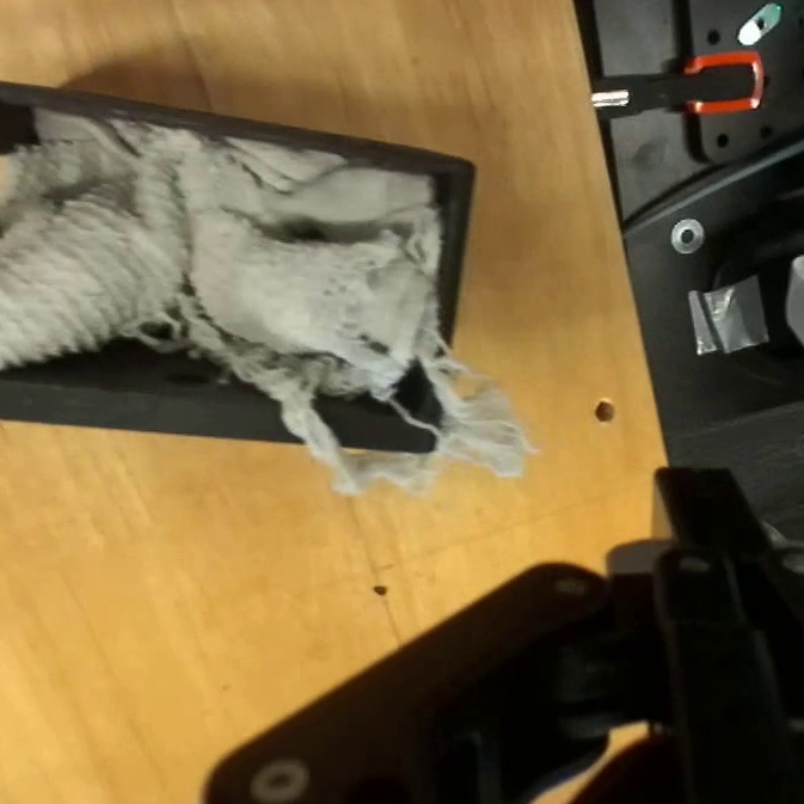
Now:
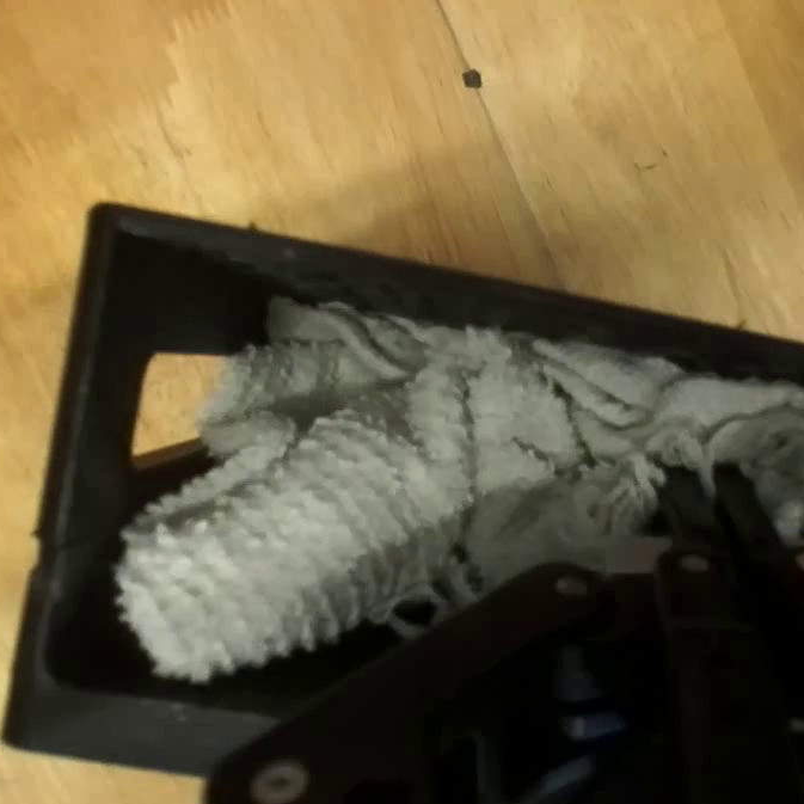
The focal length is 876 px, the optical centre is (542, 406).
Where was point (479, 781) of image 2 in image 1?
on the gripper
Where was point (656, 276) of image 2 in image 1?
[281, 88]
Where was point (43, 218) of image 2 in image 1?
out of view
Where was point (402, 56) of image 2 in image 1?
out of view
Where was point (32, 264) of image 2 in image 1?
out of view
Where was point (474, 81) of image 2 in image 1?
out of view
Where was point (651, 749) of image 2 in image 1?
on the gripper
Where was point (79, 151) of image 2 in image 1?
out of view
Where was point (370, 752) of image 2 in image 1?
on the gripper
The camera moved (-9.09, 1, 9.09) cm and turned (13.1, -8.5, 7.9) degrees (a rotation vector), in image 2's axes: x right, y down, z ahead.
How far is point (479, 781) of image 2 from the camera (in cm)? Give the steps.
In image 1: it moves with the camera, so can't triangulate
Estimated depth ~ 10.8 cm
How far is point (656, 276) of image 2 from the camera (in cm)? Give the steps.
In image 1: (281, 88)
Lens distortion: small
With the camera's turn undone = (281, 88) rotated by (-13.1, 8.5, -7.9) degrees = (402, 334)
Parallax in x = 402 - 656 = -254 px
Pixels from centre = 402 - 542 = -140 px
Depth = (focal length * move right - pixels from centre * move ahead) / parallax = (876 * (-9.09) - (-140) * 9.09) / (-254) = (-7962.84 - (-1272.6)) / (-254) = -6690.24 / (-254) = 26.3 cm
